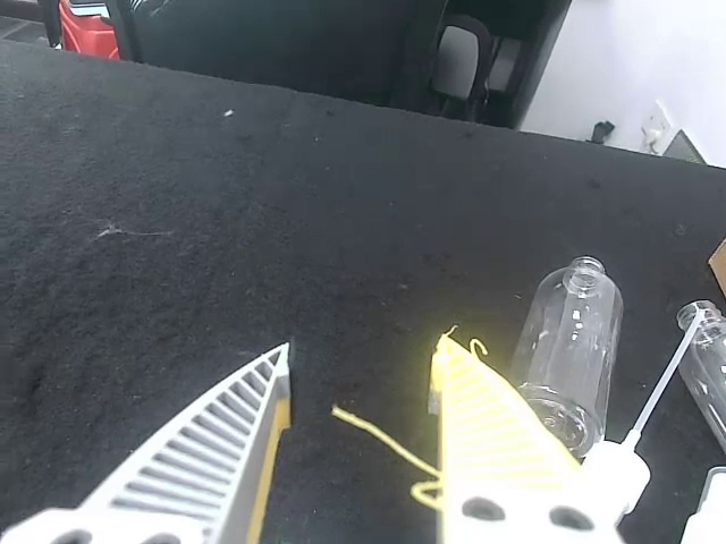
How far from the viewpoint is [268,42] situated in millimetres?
667

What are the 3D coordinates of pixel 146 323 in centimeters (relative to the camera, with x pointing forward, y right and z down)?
(24.5, -9.6, 2.7)

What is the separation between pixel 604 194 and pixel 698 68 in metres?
1.192

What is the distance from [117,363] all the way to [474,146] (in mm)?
298

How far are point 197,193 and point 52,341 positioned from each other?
12.3 centimetres

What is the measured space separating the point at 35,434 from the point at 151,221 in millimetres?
131

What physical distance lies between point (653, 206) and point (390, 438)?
0.920ft

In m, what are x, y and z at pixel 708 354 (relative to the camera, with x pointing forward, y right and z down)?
(0.250, 0.174, 0.042)

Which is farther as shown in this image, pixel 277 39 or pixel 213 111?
pixel 277 39

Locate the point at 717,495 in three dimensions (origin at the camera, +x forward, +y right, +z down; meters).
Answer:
(0.197, 0.142, 0.088)

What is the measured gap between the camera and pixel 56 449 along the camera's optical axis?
0.199 m

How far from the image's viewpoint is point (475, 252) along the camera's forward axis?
1.020 feet

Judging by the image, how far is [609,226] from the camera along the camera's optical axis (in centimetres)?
34.9

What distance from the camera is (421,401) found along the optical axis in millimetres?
233

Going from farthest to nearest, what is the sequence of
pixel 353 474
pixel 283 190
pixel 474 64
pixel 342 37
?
1. pixel 474 64
2. pixel 342 37
3. pixel 283 190
4. pixel 353 474

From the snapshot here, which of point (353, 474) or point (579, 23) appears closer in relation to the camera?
point (353, 474)

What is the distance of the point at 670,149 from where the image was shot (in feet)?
4.423

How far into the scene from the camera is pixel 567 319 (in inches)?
9.26

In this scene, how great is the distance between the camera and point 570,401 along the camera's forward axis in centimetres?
19.6

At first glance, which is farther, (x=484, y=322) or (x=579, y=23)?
(x=579, y=23)

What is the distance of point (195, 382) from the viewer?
0.226 meters

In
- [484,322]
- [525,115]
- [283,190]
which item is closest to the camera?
[484,322]

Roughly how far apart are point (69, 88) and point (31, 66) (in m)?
0.049
